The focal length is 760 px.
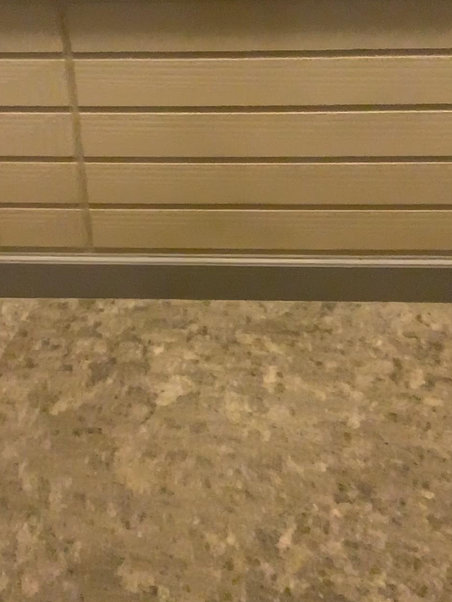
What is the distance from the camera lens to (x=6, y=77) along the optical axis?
4377 millimetres

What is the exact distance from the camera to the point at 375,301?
489cm

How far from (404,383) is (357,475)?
82 centimetres

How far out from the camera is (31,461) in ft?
11.6

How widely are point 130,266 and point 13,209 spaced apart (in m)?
0.82

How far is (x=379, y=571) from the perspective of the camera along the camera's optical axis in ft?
9.70

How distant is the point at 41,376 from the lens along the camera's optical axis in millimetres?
4183

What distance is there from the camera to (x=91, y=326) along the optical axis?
15.3 ft

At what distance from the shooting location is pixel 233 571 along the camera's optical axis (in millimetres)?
2948

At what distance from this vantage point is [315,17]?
4168 millimetres

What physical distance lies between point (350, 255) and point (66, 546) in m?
2.62

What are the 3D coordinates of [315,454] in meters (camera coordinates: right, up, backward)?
(0.42, -0.72, -3.59)

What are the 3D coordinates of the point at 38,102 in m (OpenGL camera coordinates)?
(-1.11, 1.17, -4.44)

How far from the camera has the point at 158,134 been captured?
14.8 ft

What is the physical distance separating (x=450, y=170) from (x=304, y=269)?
42.3 inches

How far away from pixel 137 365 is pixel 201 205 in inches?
43.8

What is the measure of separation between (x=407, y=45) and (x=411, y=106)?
13.4 inches

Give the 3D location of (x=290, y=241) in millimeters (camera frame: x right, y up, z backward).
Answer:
(409, 381, -4805)
